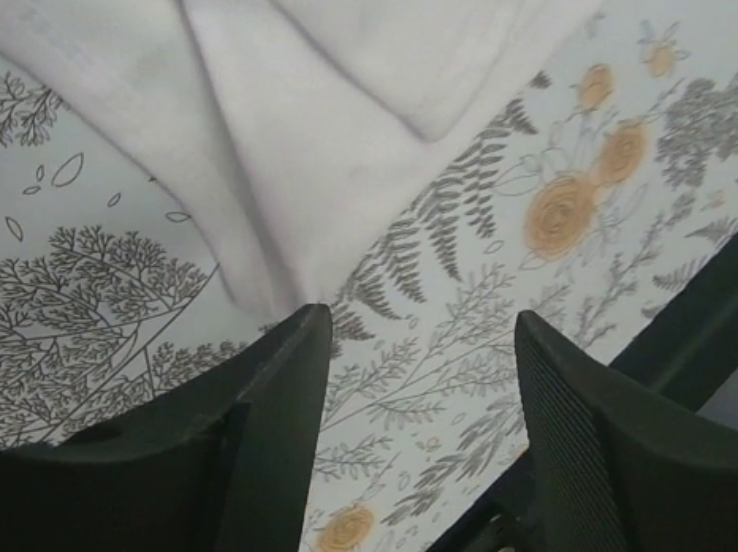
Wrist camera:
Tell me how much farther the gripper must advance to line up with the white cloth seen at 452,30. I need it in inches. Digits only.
4.2
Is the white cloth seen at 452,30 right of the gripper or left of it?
right
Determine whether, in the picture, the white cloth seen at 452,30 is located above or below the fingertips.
above
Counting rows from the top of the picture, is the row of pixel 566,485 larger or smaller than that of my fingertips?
larger
